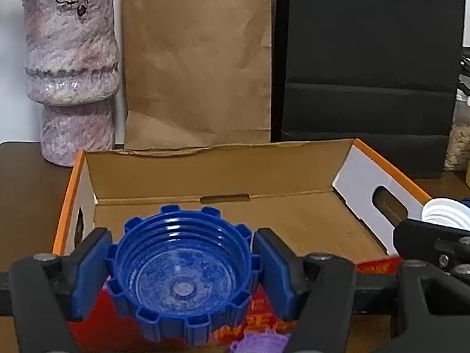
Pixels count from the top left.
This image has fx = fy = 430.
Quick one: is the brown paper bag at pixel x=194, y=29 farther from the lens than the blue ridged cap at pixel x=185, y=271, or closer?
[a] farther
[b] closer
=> [a] farther
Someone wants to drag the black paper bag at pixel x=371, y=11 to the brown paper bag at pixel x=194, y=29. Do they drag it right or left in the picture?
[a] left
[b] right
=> [a] left
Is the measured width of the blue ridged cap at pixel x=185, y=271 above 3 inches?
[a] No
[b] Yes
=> [a] No
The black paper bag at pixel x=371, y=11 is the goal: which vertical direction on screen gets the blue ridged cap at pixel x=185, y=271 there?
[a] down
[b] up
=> [b] up
